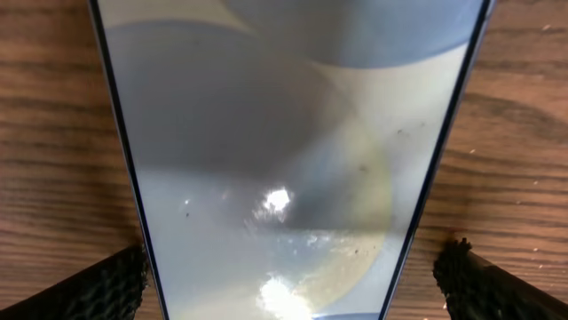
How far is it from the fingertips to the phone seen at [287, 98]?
I estimate 0.057m.
